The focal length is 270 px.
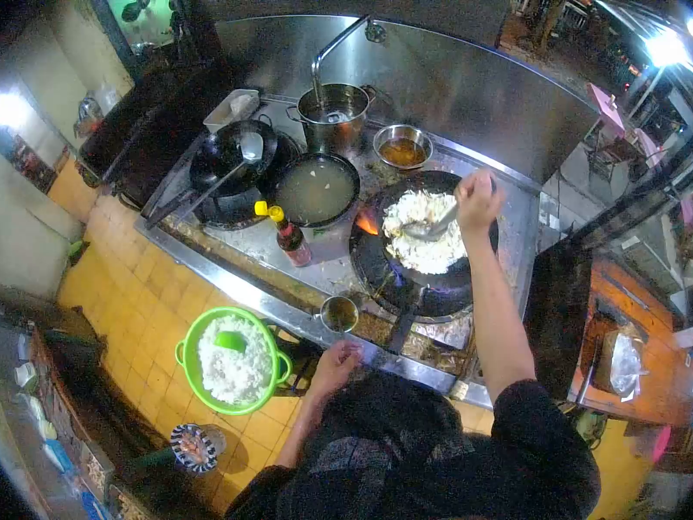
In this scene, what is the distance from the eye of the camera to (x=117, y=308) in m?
1.526

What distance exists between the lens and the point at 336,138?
895 mm

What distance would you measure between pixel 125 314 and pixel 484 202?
2.282m

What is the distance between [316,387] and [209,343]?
543 millimetres

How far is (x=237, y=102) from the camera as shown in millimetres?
1001

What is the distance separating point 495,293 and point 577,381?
1.909 feet

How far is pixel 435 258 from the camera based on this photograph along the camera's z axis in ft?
2.474

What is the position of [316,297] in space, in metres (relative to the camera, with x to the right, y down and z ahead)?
(-0.093, 0.117, 0.820)

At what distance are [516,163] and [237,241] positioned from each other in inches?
43.64

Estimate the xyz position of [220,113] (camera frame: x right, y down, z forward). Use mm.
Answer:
(-574, -658, 977)

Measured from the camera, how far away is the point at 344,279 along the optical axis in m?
0.796

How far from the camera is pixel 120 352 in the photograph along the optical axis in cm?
139.2

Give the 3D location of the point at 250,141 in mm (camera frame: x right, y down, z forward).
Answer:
(-362, -445, 886)

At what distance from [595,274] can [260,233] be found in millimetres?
1157

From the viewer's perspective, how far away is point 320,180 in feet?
2.699

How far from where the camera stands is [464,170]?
2.968 ft

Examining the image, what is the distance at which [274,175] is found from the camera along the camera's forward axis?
86.1cm

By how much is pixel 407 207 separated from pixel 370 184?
0.205 m
